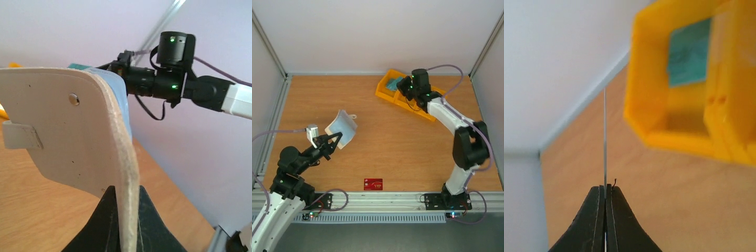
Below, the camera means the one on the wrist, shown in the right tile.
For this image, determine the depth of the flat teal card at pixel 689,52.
Maybe 269 mm.
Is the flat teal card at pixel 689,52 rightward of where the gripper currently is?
yes
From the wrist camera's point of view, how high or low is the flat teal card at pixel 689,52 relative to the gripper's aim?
That's 40 mm up, gripper frame.
